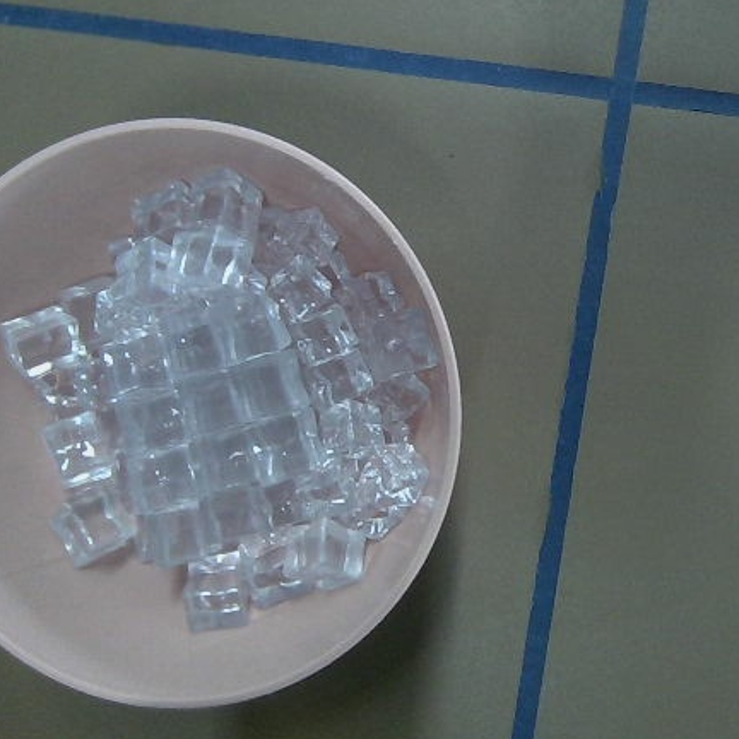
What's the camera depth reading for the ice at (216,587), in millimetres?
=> 318
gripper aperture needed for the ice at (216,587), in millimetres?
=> 25
